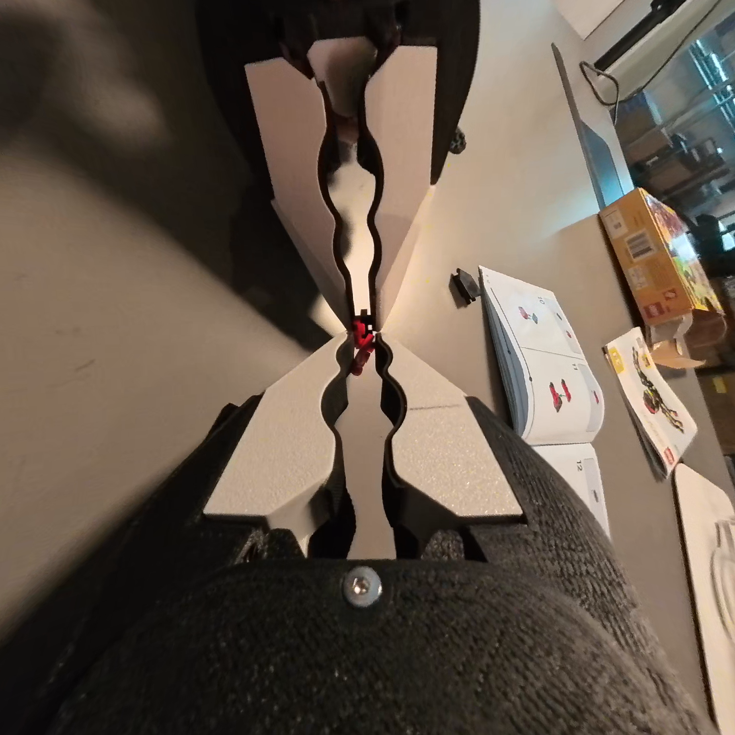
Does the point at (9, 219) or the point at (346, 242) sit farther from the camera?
the point at (346, 242)
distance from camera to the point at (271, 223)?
approximately 15.8cm
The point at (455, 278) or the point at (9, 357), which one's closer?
the point at (9, 357)
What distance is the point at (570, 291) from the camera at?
approximately 31.7cm
